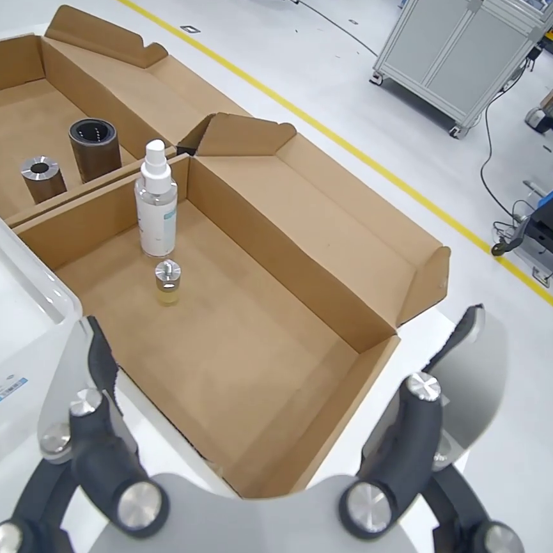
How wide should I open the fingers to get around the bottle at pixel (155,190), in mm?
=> 39 mm or so.
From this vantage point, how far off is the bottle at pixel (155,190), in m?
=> 0.286 m, roughly.
